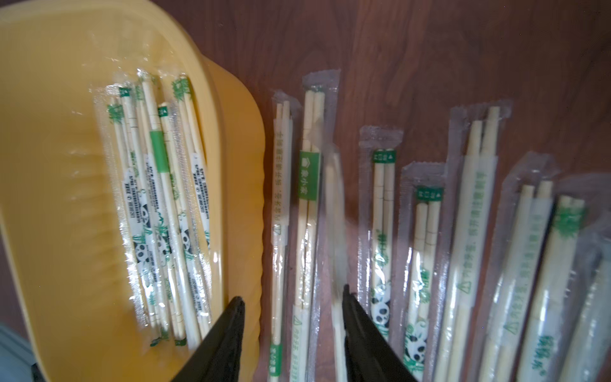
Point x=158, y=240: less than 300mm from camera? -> yes
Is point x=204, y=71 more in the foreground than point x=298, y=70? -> yes
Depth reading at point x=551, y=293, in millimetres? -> 100
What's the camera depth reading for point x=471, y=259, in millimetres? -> 108
